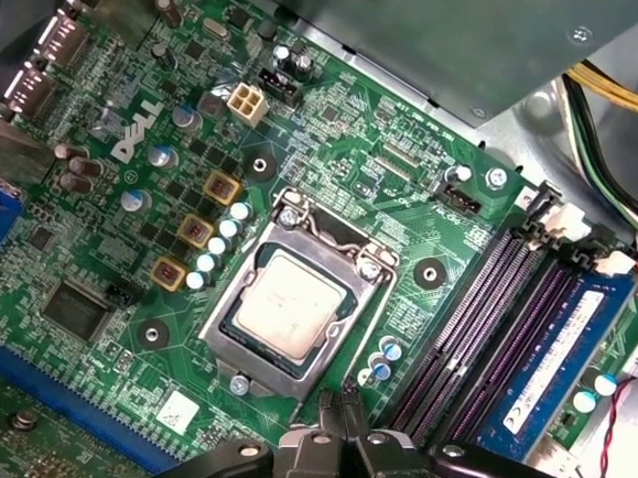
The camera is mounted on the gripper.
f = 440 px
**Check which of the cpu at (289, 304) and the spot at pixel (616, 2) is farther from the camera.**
The cpu at (289, 304).

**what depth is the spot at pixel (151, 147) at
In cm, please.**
It's about 15.6 centimeters away.

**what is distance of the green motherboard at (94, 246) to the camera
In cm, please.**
Looks like 16.3 centimeters.

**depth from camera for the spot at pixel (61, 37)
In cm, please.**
That's 15.8 centimeters.

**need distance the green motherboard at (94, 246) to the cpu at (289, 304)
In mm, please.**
I'd say 77 millimeters.

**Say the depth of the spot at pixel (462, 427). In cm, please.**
15.6 centimeters from the camera.

